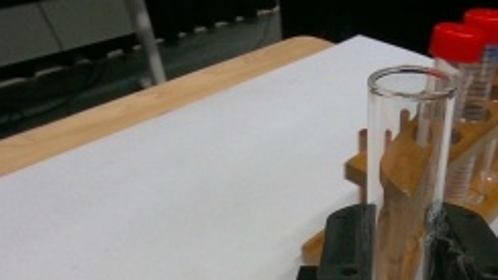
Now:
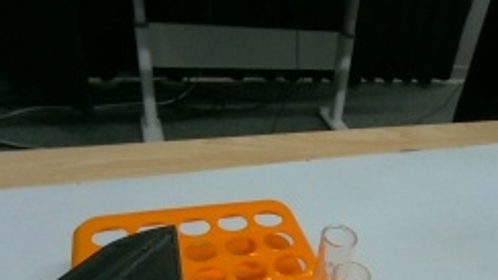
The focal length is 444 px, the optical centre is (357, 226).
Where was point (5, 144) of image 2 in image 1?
out of view
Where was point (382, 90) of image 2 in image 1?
[207, 40]
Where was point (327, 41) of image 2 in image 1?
[109, 0]
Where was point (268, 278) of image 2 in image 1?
out of view
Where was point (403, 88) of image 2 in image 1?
[229, 31]
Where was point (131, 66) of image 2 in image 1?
out of view
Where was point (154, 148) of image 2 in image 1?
out of view
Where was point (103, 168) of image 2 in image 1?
out of view
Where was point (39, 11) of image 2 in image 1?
out of view
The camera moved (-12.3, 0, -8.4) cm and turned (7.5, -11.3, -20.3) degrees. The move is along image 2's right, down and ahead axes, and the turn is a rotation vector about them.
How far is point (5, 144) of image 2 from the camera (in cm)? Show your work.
In image 1: out of view, so can't triangulate
Depth by eye: about 141.6 cm
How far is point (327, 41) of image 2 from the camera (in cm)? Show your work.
In image 1: (109, 0)
Lens distortion: small
Without the rotation = (109, 0) rotated by (-7.5, 11.3, 20.3) degrees = (293, 32)
Shift in x = 293 - 327 = -34 px
Pixels from centre = 293 - 357 = -64 px
Depth = (focal length * move right - pixels from centre * move ahead) / shift = (444 * (-12.3) - (-64) * (-8.4)) / (-34) = (-5461.2 - 537.6) / (-34) = -5998.8 / (-34) = 176.4 cm
